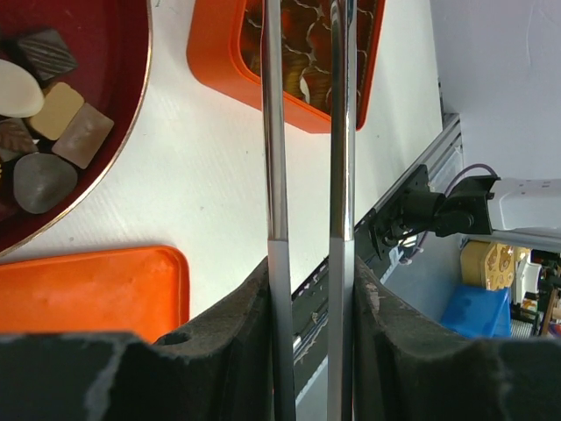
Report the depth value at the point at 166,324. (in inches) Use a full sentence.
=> The range from the camera to the point at 166,324 is 12.5 in.
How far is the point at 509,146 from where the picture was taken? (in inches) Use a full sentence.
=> In this image, the depth of the point at 509,146 is roughly 29.3 in.
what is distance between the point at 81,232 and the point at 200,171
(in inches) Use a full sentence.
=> Going straight from the point at 81,232 to the point at 200,171 covers 4.0 in.
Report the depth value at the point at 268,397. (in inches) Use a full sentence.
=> The distance from the camera to the point at 268,397 comes out to 3.8 in.
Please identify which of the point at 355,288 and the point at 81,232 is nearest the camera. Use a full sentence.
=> Between the point at 355,288 and the point at 81,232, the lens is nearest to the point at 355,288.
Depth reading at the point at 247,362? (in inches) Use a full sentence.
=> Looking through the camera, the point at 247,362 is about 2.7 in away.
